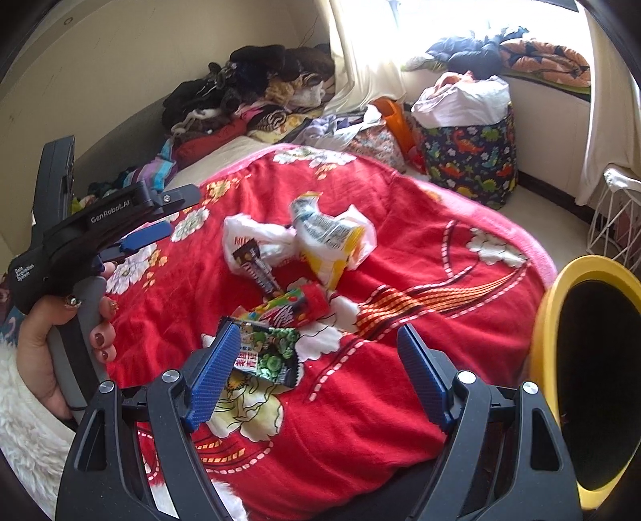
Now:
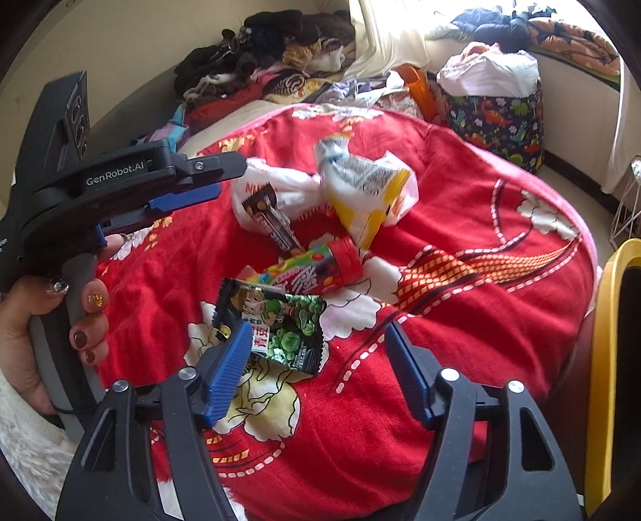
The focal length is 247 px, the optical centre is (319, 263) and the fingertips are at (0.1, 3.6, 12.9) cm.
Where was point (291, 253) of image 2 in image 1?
[273, 295]
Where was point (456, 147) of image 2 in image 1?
[414, 193]
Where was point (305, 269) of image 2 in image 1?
[283, 308]
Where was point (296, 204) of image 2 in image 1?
[276, 254]
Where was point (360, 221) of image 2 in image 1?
[327, 268]
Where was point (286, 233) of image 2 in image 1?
[269, 279]
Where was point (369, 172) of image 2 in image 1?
[332, 230]
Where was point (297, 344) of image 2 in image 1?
[279, 365]
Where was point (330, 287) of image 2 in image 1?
[304, 321]
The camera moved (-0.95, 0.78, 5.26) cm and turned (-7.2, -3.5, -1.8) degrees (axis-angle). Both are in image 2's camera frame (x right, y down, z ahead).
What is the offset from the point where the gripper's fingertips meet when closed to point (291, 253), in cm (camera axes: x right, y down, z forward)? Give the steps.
In image 1: (273, 295)
Lens distortion: small
With the camera's turn undone = (273, 295) rotated by (7.2, 3.5, 1.8) degrees = (288, 262)
Shift in y = 262 - 253 = 9 px, too small to triangulate
Depth ~ 20.6 cm
Right of the camera = (x - centre x) * depth / focal length = (291 - 319) * 20.6 / 247 = -2.3 cm
Down from the camera = (y - centre y) * depth / focal length = (253 - 263) * 20.6 / 247 = -0.8 cm
From the fingertips = (right, down, depth) - fingertips = (-2.3, -0.8, 20.6) - (0.1, 3.6, 12.9) = (-2.4, -4.4, 7.7) cm
If I closed now, would that point be between the fingertips? no
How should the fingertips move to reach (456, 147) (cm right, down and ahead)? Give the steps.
In image 1: (414, 193)
Lens distortion: too large to triangulate
Depth ~ 23.1 cm
Right of the camera ~ 16.0 cm
Down from the camera ~ -13.5 cm
From the fingertips = (right, down, depth) - fingertips = (16.0, -13.5, 23.1) - (0.1, 3.6, 12.9) = (15.9, -17.1, 10.2) cm
If I closed now, would that point be between the fingertips? no
